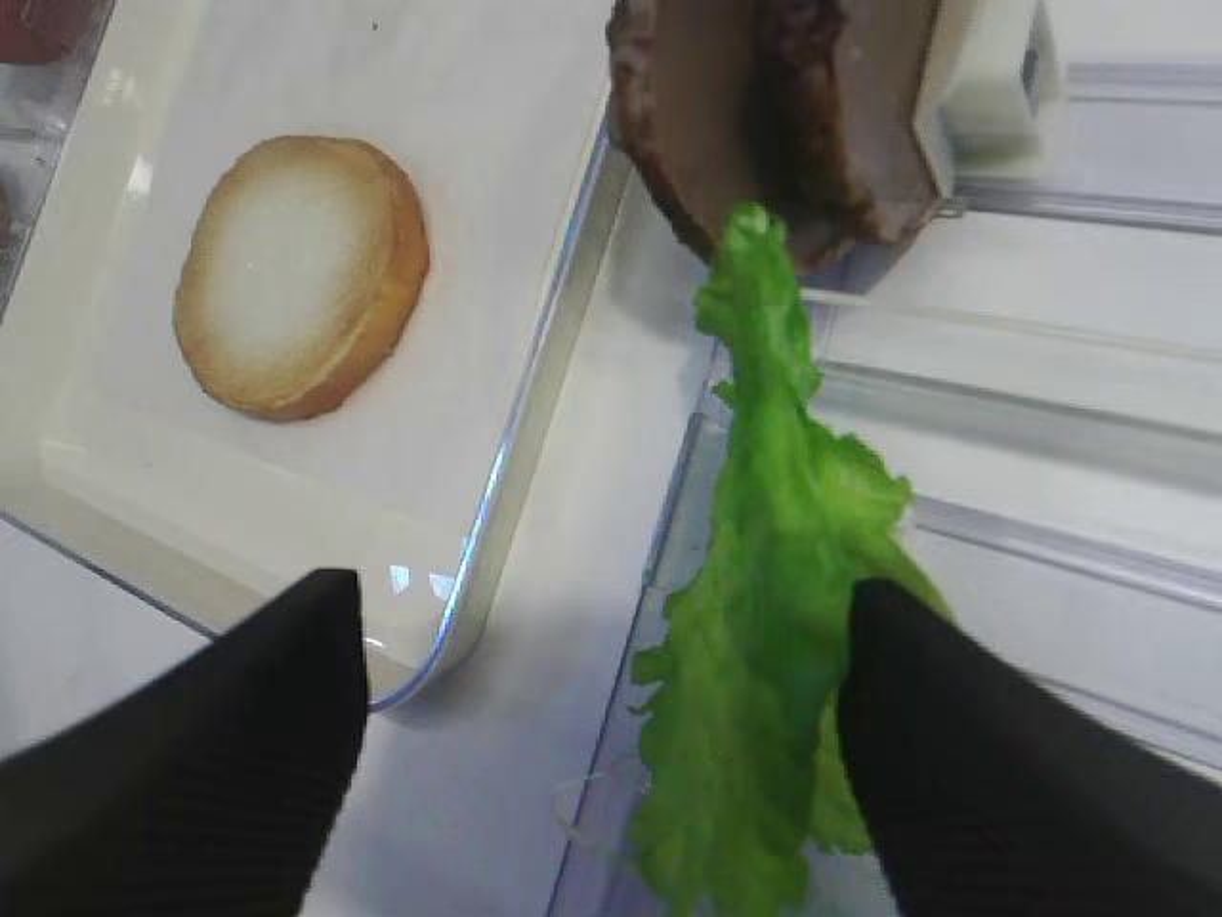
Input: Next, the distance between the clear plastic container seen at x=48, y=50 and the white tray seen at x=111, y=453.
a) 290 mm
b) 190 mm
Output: b) 190 mm
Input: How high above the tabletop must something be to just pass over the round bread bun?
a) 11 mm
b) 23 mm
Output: b) 23 mm
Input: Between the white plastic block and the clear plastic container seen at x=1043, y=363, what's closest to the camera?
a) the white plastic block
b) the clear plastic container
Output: a) the white plastic block
